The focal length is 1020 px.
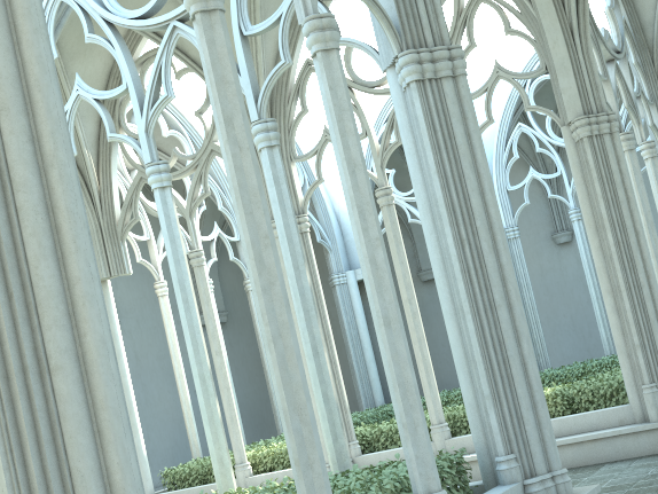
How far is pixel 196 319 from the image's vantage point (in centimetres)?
963

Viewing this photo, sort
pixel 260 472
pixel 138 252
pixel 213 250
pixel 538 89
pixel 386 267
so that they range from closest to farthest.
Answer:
pixel 386 267 → pixel 260 472 → pixel 138 252 → pixel 213 250 → pixel 538 89

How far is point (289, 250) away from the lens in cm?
901

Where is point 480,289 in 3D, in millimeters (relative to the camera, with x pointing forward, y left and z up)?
(7912, -1191, -333)

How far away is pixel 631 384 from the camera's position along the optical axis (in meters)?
11.9

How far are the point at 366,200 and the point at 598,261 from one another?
244 inches

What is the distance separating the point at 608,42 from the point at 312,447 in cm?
1084

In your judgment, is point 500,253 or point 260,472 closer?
point 500,253

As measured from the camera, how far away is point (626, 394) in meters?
12.6

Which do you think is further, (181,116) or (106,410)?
(181,116)

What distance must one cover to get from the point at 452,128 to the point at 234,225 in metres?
12.5

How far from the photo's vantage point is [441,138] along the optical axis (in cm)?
805

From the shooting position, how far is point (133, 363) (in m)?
22.9

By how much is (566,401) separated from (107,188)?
7957mm

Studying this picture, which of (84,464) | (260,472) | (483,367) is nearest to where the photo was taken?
(84,464)

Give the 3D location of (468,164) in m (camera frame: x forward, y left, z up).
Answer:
(8.07, -1.11, 0.66)

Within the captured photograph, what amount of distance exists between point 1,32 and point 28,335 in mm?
1216

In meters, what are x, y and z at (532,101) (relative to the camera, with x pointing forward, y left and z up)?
(21.54, -4.33, 3.09)

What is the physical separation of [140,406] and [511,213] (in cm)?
924

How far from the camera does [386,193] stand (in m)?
13.7

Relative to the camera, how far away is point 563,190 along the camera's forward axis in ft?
83.5

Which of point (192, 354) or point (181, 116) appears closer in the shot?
point (192, 354)

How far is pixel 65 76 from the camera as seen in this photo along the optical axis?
1543cm
